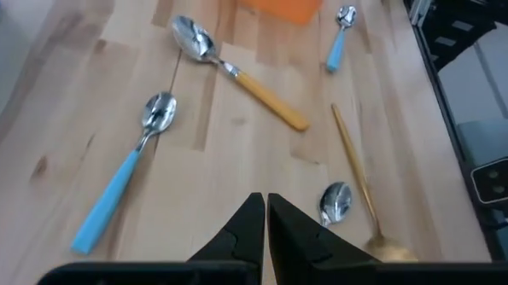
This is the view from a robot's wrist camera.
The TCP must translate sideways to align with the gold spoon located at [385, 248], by 5 inches right.
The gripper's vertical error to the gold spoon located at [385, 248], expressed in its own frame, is 4 inches down.
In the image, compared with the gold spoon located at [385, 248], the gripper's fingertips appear higher.
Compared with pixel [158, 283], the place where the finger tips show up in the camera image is higher.
